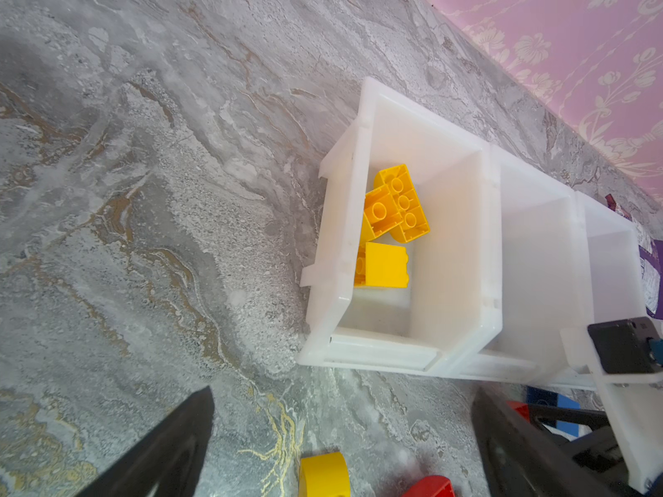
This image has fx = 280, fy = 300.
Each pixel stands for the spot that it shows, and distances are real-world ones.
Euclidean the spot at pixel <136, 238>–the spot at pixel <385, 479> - 25.4 cm
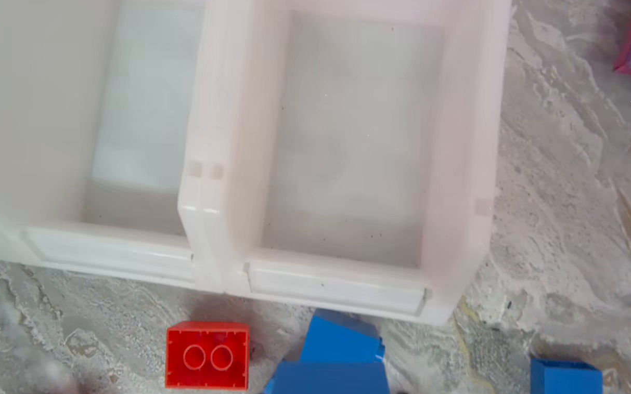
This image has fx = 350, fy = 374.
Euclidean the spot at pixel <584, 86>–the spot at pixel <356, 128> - 14.5 cm
